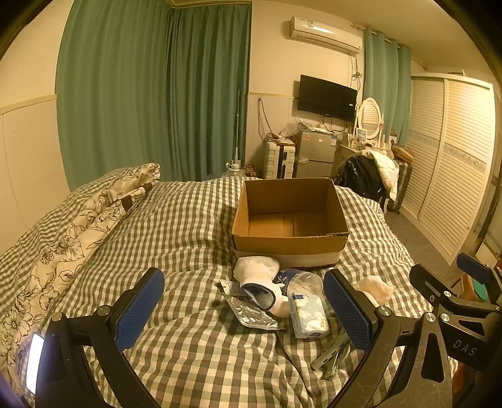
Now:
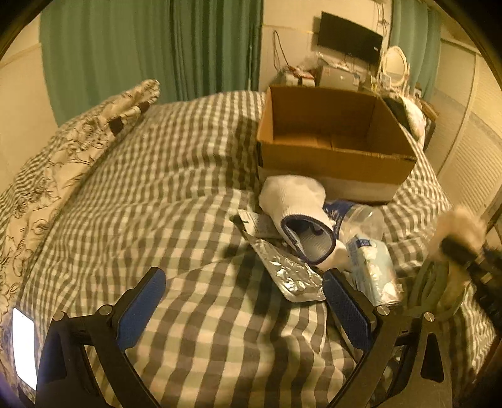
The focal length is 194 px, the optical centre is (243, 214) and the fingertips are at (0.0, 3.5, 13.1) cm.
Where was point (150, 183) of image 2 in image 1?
[157, 255]
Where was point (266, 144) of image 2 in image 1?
[238, 236]
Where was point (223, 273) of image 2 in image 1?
[211, 314]
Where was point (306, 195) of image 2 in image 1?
[261, 270]
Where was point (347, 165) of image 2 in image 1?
[293, 246]
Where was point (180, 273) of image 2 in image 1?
[187, 315]
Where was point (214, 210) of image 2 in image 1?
[205, 279]
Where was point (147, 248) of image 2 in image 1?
[165, 301]
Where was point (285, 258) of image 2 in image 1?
[246, 306]
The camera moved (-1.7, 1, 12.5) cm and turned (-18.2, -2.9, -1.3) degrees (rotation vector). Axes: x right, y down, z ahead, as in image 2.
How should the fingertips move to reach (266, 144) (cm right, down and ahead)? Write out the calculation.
In image 1: (238, 236)
Lens distortion: too large to triangulate
Estimated depth ~ 20.1 cm
Right of the camera ~ 2.6 cm
Down from the camera ~ -7.7 cm
From the fingertips = (right, down, depth) - fingertips = (2.6, -7.7, 20.1) - (0.0, 3.5, 13.1) = (2.6, -11.2, 7.0) cm
Would the fingertips close on that exact spot? no
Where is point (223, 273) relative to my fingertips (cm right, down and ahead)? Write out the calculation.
In image 1: (211, 314)
Lens distortion: too large to triangulate
Estimated depth ~ 13.9 cm
Right of the camera ~ -1.5 cm
Down from the camera ~ 4.4 cm
From the fingertips = (right, down, depth) - fingertips = (-1.5, 4.4, 13.9) - (0.0, 3.5, 13.1) = (-1.5, 0.9, 0.8) cm
Would the fingertips close on that exact spot? maybe
